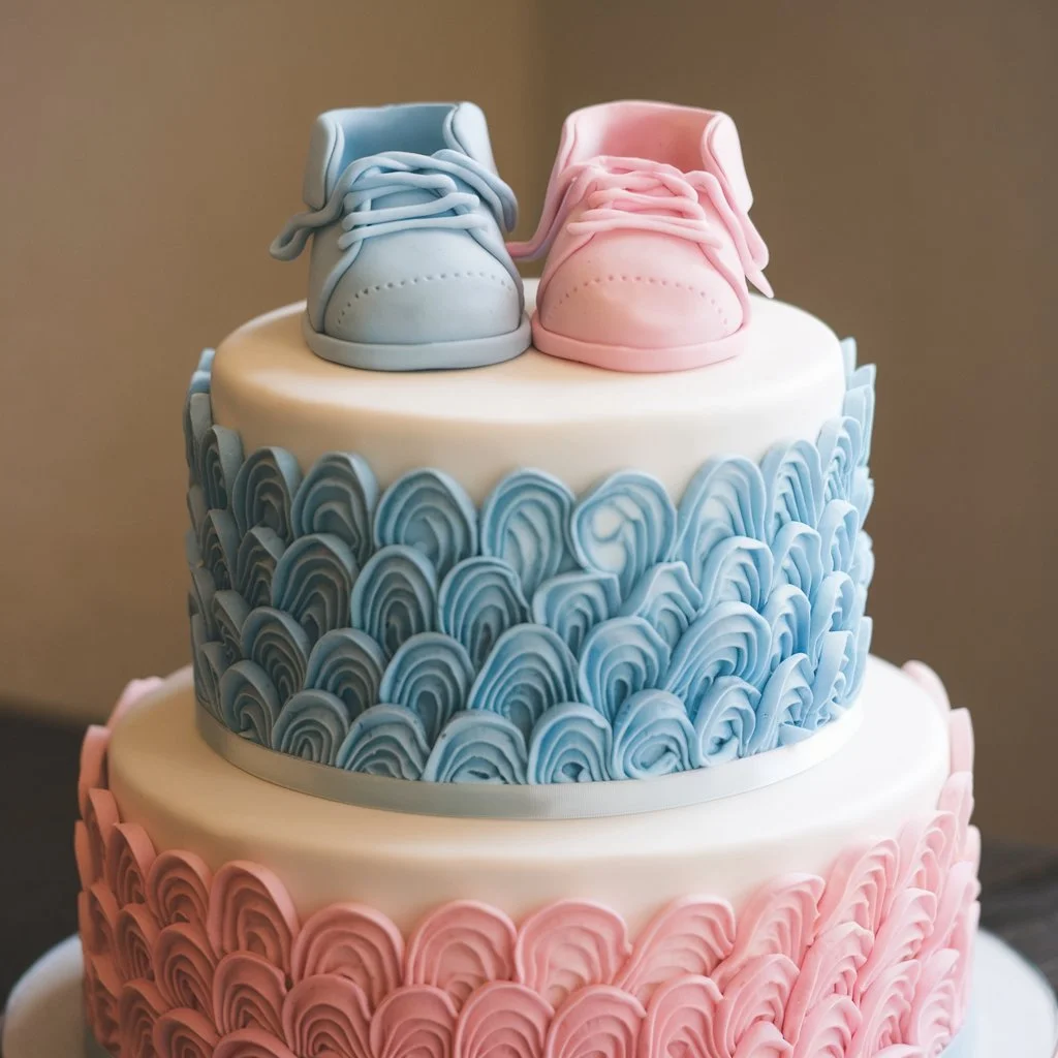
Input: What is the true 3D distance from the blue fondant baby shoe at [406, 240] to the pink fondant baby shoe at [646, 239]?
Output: 6.2 centimeters
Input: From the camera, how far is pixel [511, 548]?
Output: 58.7 centimeters
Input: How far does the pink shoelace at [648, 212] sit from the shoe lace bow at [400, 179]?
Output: 6.5 centimeters
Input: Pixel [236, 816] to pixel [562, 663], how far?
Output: 9.6 centimeters
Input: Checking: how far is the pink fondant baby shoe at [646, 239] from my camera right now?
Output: 61.9 centimeters
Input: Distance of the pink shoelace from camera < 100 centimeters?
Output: yes
